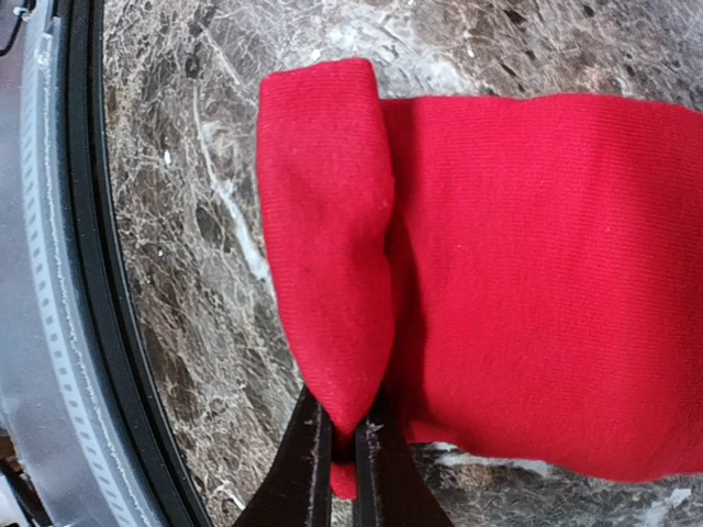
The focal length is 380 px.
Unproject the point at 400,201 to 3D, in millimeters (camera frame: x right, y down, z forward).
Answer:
(12, -13, 74)

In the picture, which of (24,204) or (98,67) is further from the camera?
(24,204)

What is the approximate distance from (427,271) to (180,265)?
8.5 cm

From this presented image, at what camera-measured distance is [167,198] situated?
0.393 feet

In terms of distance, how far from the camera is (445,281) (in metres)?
0.07

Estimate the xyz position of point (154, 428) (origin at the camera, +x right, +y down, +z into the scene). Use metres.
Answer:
(-0.085, 0.075, 0.146)

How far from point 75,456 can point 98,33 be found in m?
0.28

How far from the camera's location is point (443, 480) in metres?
0.09

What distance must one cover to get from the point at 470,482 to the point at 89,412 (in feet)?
0.66

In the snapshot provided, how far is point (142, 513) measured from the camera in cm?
16.2

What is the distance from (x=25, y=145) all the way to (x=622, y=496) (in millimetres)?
341

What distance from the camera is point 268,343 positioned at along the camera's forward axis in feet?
0.35

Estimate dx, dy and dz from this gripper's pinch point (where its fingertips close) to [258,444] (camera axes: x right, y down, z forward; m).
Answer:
(-0.028, 0.030, 0.034)

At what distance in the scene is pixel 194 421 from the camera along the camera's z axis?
128mm

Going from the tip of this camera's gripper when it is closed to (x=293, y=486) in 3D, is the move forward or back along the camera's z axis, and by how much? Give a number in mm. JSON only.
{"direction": "back", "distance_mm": 35}

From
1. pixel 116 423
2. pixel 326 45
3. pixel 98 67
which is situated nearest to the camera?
pixel 326 45

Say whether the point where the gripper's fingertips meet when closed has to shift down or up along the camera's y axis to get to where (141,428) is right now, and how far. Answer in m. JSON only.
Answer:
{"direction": "down", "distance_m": 0.048}

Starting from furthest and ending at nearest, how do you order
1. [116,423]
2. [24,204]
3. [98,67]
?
1. [24,204]
2. [116,423]
3. [98,67]

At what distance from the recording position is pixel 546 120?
0.193 feet

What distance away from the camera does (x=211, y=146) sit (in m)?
0.11

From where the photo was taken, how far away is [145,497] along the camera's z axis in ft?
0.54

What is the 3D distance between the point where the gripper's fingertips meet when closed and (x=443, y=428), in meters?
0.02

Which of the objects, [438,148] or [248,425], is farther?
[248,425]

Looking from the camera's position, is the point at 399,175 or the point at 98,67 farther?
the point at 98,67

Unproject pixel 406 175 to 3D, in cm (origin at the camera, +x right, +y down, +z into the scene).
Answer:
(1.3, -1.8, 7.3)

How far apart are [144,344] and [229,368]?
49 mm
